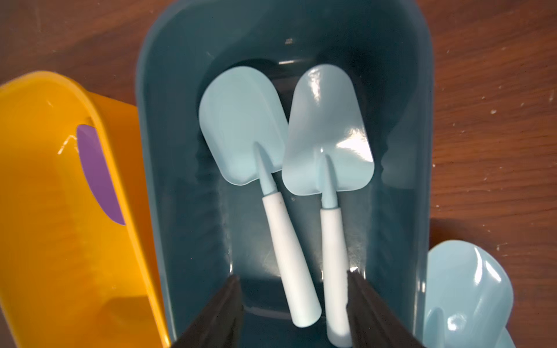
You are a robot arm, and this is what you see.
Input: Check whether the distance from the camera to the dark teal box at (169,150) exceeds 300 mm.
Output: no
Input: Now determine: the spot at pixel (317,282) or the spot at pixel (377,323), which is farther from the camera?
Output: the spot at pixel (317,282)
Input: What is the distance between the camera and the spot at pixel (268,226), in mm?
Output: around 188 mm
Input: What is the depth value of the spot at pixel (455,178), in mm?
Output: around 155 mm
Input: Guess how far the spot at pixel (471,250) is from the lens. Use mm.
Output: around 151 mm
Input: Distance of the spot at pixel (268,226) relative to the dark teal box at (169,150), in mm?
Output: around 104 mm
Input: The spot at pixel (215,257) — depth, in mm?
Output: around 179 mm
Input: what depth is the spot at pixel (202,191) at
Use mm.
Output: around 173 mm
